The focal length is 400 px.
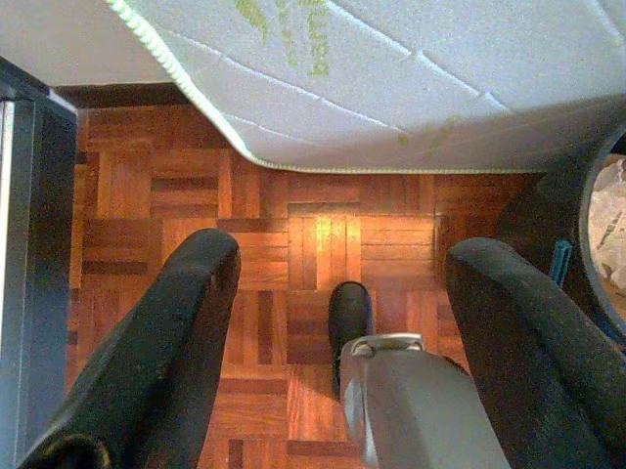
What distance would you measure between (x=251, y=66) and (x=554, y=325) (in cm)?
31.3

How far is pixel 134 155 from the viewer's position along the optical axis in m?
0.703

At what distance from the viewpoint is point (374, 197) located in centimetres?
66.6

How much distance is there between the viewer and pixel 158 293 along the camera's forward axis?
0.071 meters

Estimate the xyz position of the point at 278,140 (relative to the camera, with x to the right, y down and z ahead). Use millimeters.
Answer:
(-43, -122, 506)

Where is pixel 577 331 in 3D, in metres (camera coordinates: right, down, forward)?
(0.044, 0.016, 0.065)

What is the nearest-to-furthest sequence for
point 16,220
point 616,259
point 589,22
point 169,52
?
1. point 589,22
2. point 169,52
3. point 616,259
4. point 16,220

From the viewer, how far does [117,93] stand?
65.8 cm

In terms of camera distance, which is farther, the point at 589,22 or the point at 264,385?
the point at 264,385

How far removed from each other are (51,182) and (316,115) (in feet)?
1.637

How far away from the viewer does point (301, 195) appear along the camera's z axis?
67.4cm

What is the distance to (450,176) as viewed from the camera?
65.7 cm

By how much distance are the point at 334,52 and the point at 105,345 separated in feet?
0.943

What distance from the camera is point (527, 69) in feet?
1.046

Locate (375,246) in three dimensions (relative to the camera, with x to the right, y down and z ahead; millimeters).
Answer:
(106, 19, 660)

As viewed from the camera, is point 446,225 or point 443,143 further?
point 446,225

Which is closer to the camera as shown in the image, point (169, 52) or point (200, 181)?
point (169, 52)

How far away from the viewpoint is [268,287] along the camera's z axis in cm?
67.1

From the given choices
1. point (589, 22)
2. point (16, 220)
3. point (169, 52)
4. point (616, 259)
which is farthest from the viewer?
point (16, 220)

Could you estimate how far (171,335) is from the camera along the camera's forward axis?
62 mm

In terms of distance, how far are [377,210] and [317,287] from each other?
0.164 m

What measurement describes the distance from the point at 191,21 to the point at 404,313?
1.723 feet

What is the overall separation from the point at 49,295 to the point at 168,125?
0.350 m
